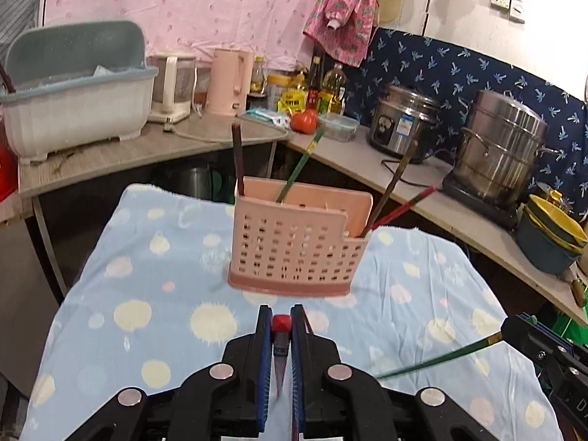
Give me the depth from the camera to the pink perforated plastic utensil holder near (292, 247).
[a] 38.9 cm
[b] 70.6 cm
a

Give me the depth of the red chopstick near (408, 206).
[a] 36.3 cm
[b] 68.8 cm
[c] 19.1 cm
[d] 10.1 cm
a

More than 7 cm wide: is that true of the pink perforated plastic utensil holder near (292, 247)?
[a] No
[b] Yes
b

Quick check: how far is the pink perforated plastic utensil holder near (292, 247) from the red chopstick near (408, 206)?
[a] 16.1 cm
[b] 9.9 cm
a

